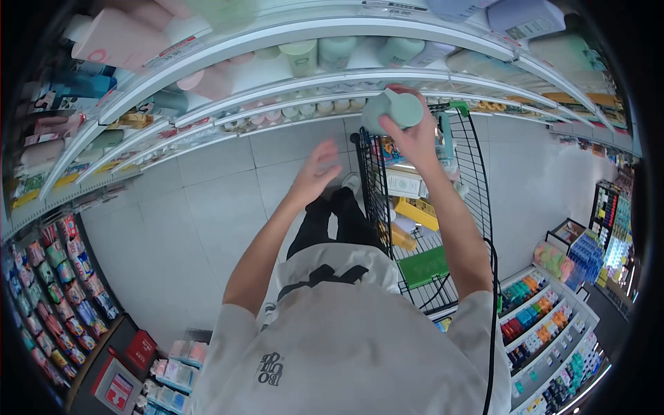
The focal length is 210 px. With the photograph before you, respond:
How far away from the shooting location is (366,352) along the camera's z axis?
0.222m

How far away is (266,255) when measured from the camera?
1.231ft

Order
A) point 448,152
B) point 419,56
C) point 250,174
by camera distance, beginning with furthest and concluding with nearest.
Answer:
point 250,174 > point 448,152 > point 419,56

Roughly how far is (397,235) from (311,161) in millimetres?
607

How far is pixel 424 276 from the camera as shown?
799 mm

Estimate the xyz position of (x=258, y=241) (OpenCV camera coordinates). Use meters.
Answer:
(-0.119, 0.052, 0.376)

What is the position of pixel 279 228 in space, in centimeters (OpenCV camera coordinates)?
(-8.1, 2.9, 38.8)

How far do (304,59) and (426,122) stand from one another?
0.287 metres

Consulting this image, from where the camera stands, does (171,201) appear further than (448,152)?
Yes

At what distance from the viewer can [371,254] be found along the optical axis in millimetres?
567

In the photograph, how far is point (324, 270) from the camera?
499 mm

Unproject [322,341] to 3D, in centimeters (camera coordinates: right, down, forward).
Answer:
(-0.1, 17.8, 25.5)

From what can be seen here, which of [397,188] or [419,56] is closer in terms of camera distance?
[419,56]

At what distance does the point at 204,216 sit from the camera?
1.432 metres

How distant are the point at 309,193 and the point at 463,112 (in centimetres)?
59.3

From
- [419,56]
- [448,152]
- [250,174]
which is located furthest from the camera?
[250,174]

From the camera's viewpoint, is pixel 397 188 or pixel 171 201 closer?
pixel 397 188

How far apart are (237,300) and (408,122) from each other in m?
0.417

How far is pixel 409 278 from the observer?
0.819m

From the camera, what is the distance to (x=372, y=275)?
498 millimetres

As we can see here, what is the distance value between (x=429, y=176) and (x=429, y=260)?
68.3 cm

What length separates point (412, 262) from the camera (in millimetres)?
872

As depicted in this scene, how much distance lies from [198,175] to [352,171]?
1075 mm
